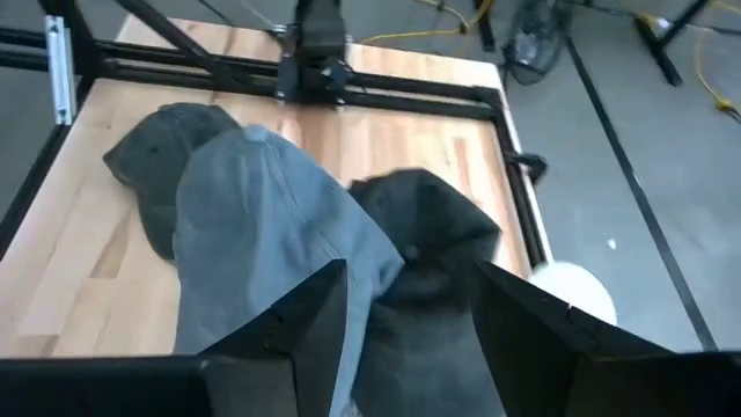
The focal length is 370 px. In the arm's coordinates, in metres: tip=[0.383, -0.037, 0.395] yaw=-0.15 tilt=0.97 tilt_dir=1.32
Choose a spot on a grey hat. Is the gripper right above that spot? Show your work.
Grey hat: pixel (266, 220)
Spot straight below the gripper: (347, 390)
Error right in the image ≈ -0.071 m
Error up in the image ≈ 0.102 m
Image right, in the arm's axes = (cos(yaw), sin(yaw)) = (cos(-0.15), sin(-0.15)) = (0.989, -0.149)
Image up, in the arm's axes = (-sin(yaw), cos(yaw)) = (0.149, 0.989)
Move = error right × image right + error up × image up = -0.071 × (0.989, -0.149) + 0.102 × (0.149, 0.989) = (-0.055, 0.111) m
New position = tip + move = (0.383, -0.037) + (-0.055, 0.111) = (0.328, 0.074) m
Length of the move = √((-0.055)² + 0.111²) = 0.124 m
Lined up (within 0.02 m)? 0.124 ≥ 0.02, so no
